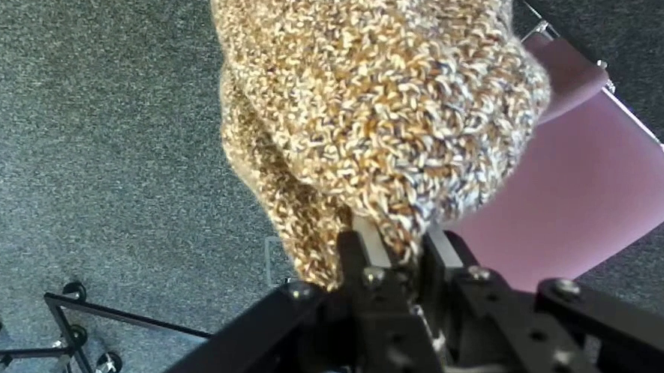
Find the chair seat and give the pixel.
Answer:
(574, 190)
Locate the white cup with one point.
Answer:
The camera can't see the white cup from here.
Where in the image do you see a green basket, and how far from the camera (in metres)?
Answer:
I don't see the green basket anywhere in the frame.
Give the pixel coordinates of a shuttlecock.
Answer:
I can't tell, because I don't see any shuttlecock.
i need the depth for point (190, 12)
Tell me briefly.
Answer:
The distance between the lens and point (190, 12) is 1.30 m.
I want to know how far point (105, 76) is from point (55, 180). Tell me briefly.
Answer:
Point (105, 76) and point (55, 180) are 0.44 m apart.
